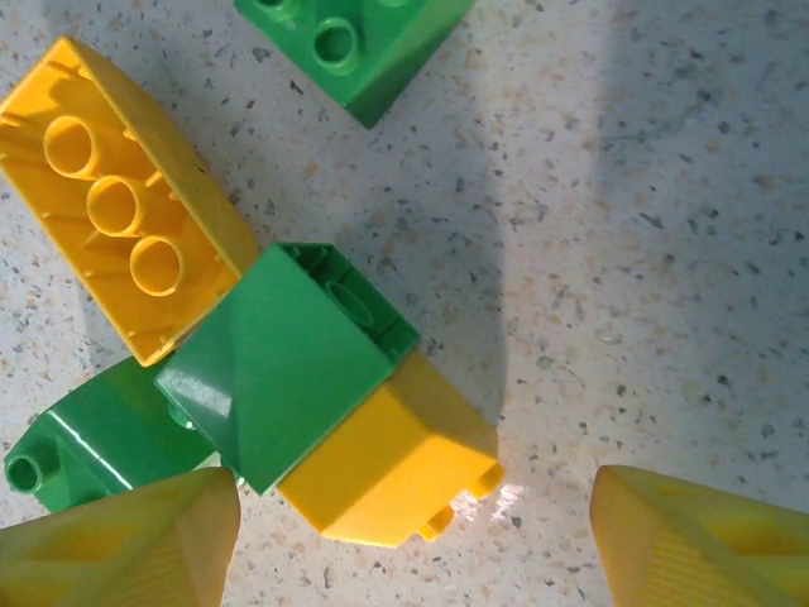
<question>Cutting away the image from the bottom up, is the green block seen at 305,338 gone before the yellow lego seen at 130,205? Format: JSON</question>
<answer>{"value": "yes"}</answer>
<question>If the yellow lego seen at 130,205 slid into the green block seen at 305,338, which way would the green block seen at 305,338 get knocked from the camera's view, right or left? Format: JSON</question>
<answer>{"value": "right"}</answer>
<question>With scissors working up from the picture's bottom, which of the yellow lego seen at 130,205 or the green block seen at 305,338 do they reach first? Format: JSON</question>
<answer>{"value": "the green block"}</answer>
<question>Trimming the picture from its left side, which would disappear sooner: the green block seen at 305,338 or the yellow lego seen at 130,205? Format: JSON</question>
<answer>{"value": "the yellow lego"}</answer>
